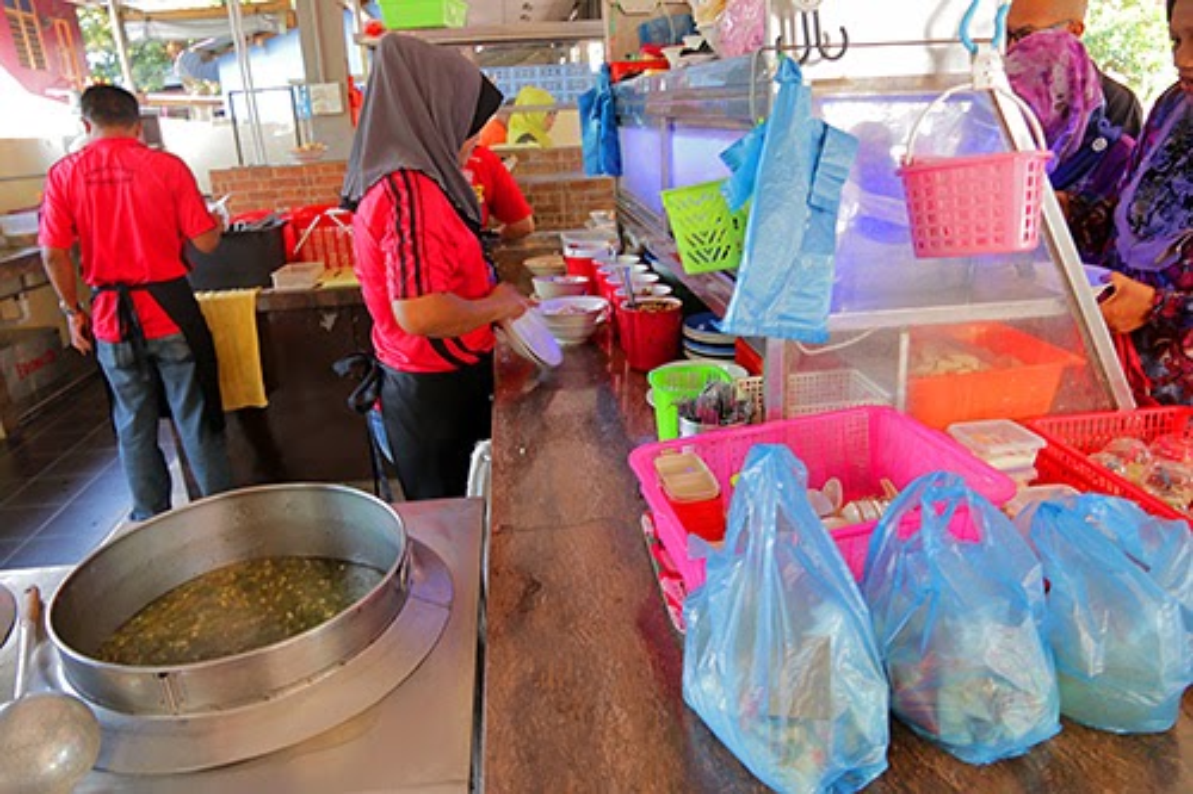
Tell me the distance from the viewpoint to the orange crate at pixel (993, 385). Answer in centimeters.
146.3
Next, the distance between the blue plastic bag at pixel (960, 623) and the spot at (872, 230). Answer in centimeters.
66.2
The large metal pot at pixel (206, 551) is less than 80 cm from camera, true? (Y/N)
N.
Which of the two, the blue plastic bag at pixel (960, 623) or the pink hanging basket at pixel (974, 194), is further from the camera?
pink hanging basket
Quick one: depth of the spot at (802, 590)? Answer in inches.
36.3
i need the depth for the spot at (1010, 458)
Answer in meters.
1.320
